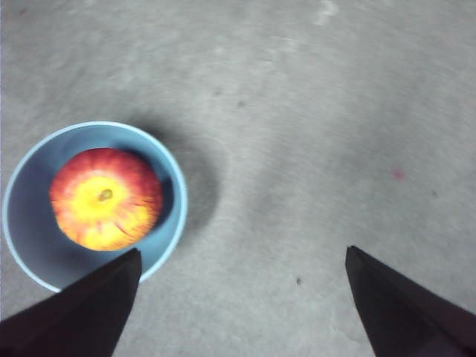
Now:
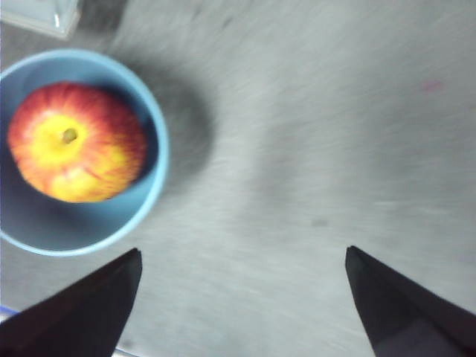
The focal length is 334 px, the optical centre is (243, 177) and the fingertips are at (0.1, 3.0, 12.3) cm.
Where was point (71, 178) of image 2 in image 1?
[102, 231]
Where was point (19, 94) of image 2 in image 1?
[62, 155]
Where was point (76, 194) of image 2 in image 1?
[103, 244]
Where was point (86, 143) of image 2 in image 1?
[120, 203]
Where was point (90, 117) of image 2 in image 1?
[126, 182]
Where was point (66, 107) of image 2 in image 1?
[108, 171]
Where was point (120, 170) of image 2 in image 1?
[142, 227]
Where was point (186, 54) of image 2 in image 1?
[203, 126]
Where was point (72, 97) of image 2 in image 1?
[114, 164]
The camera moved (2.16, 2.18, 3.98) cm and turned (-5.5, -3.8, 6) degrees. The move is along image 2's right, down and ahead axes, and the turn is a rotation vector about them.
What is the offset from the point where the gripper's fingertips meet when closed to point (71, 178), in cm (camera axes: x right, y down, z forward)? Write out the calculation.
In image 1: (102, 231)
Lens distortion: small
Without the rotation = (102, 231) rotated by (5.5, 3.8, -6) degrees = (133, 210)
Parallax in x = 133 - 71 = 62 px
Pixels from centre = 133 - 243 = -110 px
Depth = (focal length * move right - pixels from centre * move ahead) / parallax = (334 * 2.16 - (-110) * 3.98) / 62 = (721.44 - (-437.8)) / 62 = 1159.24 / 62 = 18.7 cm
Right of the camera = (x - centre x) * depth / focal length = (71 - 243) * 18.7 / 334 = -9.6 cm
Down from the camera = (y - centre y) * depth / focal length = (178 - 177) * 18.7 / 334 = 0.1 cm
Offset = (right, down, depth) - fingertips = (-9.6, 0.1, 18.7) - (0.1, 3.0, 12.3) = (-9.7, -2.9, 6.4) cm
If I closed now, would that point be between the fingertips? no
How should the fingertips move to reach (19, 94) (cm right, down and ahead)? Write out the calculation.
In image 1: (62, 155)
Lens distortion: small
Without the rotation = (62, 155) rotated by (5.5, 3.8, -6) degrees = (85, 141)
Parallax in x = 85 - 19 = 66 px
Pixels from centre = 85 - 243 = -158 px
Depth = (focal length * move right - pixels from centre * move ahead) / parallax = (334 * 2.16 - (-158) * 3.98) / 66 = (721.44 - (-628.84)) / 66 = 1350.28 / 66 = 20.5 cm
Right of the camera = (x - centre x) * depth / focal length = (19 - 243) * 20.5 / 334 = -13.7 cm
Down from the camera = (y - centre y) * depth / focal length = (94 - 177) * 20.5 / 334 = -5.1 cm
Offset = (right, down, depth) - fingertips = (-13.7, -5.1, 20.5) - (0.1, 3.0, 12.3) = (-13.8, -8.1, 8.2) cm
If I closed now, would that point be between the fingertips? no
